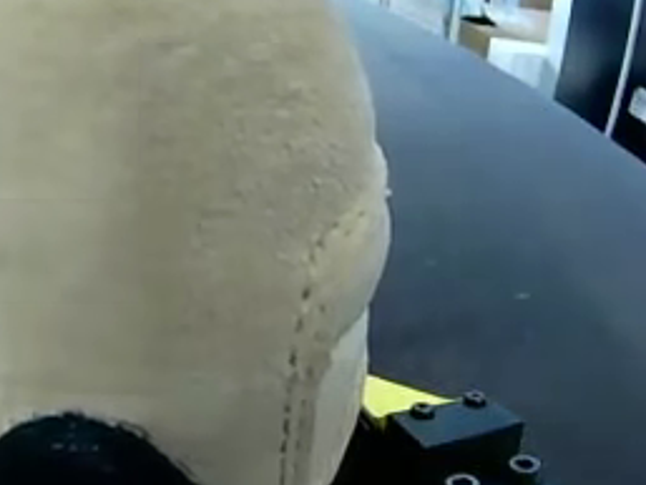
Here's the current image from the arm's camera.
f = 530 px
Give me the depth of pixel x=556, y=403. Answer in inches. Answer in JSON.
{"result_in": 6.4}

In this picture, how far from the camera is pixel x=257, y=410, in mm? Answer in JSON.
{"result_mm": 61}

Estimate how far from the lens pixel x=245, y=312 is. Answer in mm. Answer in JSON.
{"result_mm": 57}

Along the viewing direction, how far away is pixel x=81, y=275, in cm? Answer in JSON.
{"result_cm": 5.0}

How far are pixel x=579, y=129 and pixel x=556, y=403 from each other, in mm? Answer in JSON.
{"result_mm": 319}

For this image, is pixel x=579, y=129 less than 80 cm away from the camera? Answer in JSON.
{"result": true}

